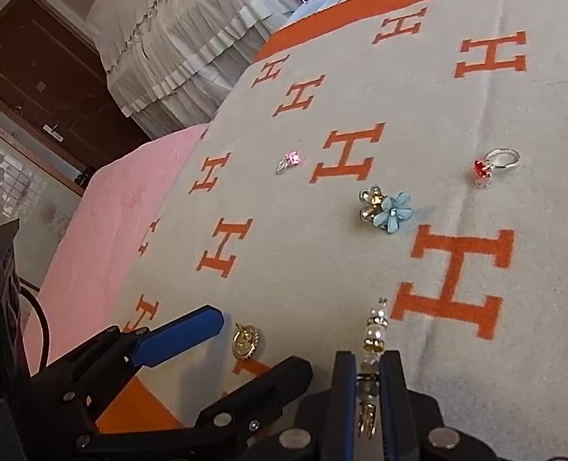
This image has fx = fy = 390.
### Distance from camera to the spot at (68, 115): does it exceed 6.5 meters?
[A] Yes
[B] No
B

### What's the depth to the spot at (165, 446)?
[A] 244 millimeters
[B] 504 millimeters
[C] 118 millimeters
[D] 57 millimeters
C

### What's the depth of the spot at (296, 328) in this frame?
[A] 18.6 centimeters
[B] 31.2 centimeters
A

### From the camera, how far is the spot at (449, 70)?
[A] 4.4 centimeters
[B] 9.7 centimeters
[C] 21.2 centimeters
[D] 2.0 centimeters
C

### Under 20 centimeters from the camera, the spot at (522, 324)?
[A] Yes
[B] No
A

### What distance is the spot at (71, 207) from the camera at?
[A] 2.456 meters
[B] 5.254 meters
A

